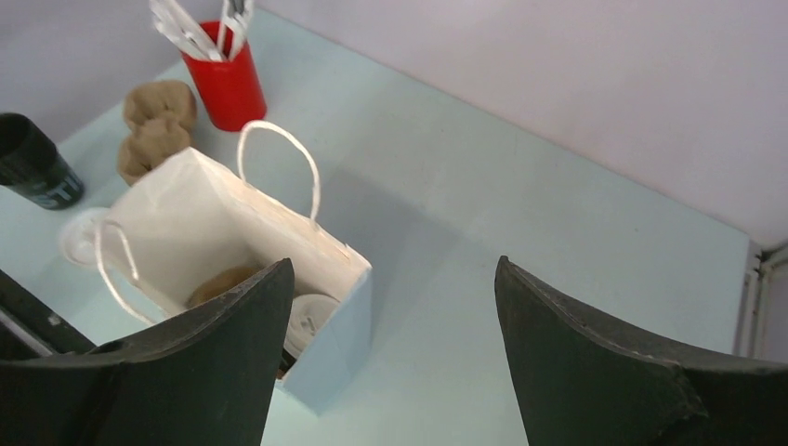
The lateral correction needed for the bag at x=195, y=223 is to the left.
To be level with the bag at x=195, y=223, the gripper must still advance 0.19m.
